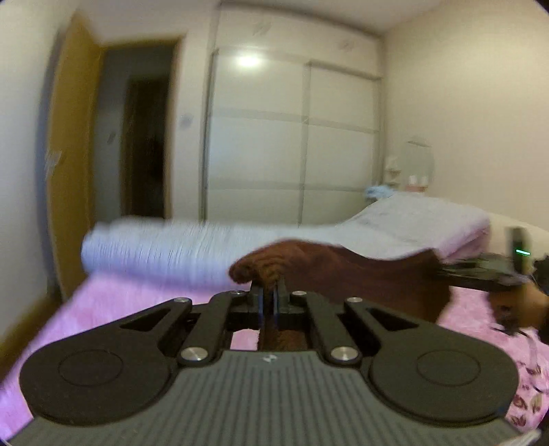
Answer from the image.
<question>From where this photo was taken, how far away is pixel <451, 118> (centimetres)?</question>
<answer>It's roughly 146.0 centimetres from the lens.</answer>
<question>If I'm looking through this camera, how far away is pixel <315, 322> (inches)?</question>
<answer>Somewhere near 3.0 inches.</answer>
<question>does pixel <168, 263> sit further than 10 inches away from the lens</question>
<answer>yes</answer>
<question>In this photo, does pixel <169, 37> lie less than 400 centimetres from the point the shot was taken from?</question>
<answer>yes</answer>
